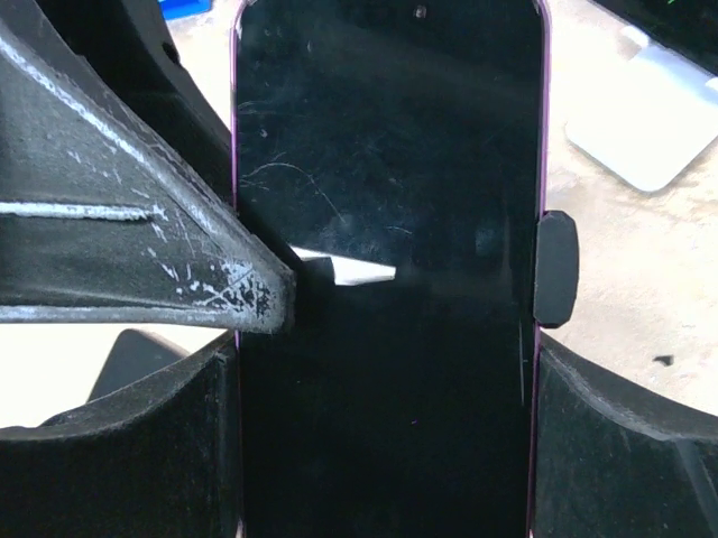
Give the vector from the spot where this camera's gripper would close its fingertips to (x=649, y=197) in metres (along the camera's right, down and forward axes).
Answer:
(0.154, -0.058, 0.112)

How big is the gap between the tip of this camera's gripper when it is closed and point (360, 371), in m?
0.037

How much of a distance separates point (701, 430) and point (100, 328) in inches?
15.67

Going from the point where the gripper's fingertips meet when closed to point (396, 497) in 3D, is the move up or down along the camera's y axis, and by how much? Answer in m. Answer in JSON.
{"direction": "down", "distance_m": 0.037}

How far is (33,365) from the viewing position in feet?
1.287

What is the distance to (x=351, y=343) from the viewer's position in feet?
0.373

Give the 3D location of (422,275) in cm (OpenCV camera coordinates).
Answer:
(1.4, 0.1, 10.9)

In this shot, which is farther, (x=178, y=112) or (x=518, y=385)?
(x=178, y=112)

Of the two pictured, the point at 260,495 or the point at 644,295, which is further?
the point at 644,295

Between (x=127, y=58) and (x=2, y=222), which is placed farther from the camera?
(x=127, y=58)

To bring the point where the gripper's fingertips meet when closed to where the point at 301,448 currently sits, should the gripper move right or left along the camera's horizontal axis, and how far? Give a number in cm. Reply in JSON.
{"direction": "left", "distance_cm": 2.2}

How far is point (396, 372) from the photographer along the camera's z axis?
113 mm

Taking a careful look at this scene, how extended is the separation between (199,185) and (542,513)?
0.342 ft

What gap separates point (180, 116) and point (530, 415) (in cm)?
11.6

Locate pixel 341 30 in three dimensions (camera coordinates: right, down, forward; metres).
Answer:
(-0.004, -0.052, 0.108)

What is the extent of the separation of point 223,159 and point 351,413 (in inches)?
2.94

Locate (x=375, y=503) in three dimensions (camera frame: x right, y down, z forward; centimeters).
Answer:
(0.4, 5.6, 11.6)

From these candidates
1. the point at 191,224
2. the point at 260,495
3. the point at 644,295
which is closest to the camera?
the point at 191,224

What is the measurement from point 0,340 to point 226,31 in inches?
12.36

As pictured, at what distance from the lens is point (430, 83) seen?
106mm

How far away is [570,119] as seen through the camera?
0.945 ft

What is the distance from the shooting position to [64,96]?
0.305ft

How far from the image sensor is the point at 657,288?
24.8cm

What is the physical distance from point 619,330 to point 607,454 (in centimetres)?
20.1

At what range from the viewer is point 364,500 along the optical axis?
0.116 m

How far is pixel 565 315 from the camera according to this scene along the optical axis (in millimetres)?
104

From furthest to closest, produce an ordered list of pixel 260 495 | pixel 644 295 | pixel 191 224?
pixel 644 295 > pixel 260 495 > pixel 191 224
